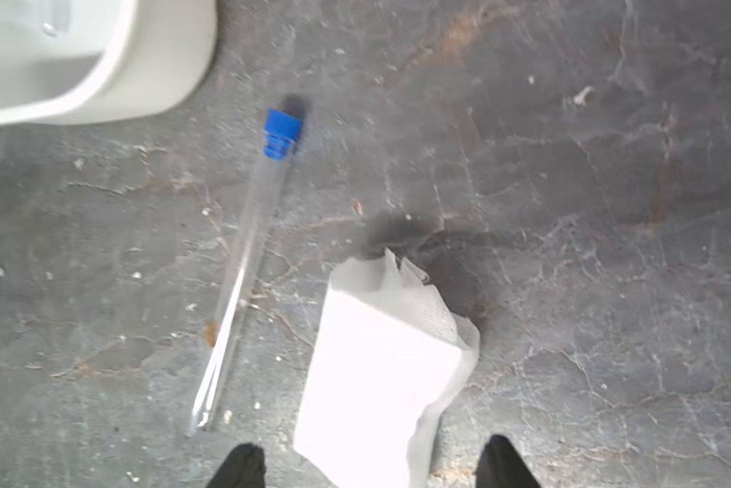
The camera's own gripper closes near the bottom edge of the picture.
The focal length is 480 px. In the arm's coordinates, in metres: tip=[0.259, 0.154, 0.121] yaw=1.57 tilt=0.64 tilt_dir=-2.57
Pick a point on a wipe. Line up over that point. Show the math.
Wipe: pixel (396, 351)
Where the gripper would land: (449, 380)
Gap right in the image ~ -0.018 m
Gap up in the image ~ 0.008 m
Image right, in the arm's axes = (cos(yaw), sin(yaw)) = (cos(1.57), sin(1.57)) = (0.001, 1.000)
Image up, in the arm's axes = (-sin(yaw), cos(yaw)) = (-1.000, 0.001)
Move = gap right * image right + gap up * image up = -0.018 * (0.001, 1.000) + 0.008 * (-1.000, 0.001) = (-0.008, -0.018) m
Target = tip + move = (0.259, 0.154) + (-0.008, -0.018) = (0.251, 0.136) m
Distance to move = sqrt((-0.008)**2 + (-0.018)**2) = 0.01970 m
Already lined up (within 0.02 m)? 0.01970 < 0.02, so yes
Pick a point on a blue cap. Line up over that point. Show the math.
Blue cap: pixel (281, 124)
Where the gripper would land: (449, 380)
Gap right in the image ~ -0.082 m
Gap up in the image ~ 0.094 m
Image right, in the arm's axes = (cos(yaw), sin(yaw)) = (cos(1.57), sin(1.57)) = (0.001, 1.000)
Image up, in the arm's axes = (-sin(yaw), cos(yaw)) = (-1.000, 0.001)
Move = gap right * image right + gap up * image up = -0.082 * (0.001, 1.000) + 0.094 * (-1.000, 0.001) = (-0.094, -0.082) m
Target = tip + move = (0.259, 0.154) + (-0.094, -0.082) = (0.165, 0.072) m
Distance to move = sqrt((-0.094)**2 + (-0.082)**2) = 0.125 m
Already lined up (within 0.02 m)? 0.125 >= 0.02, so no
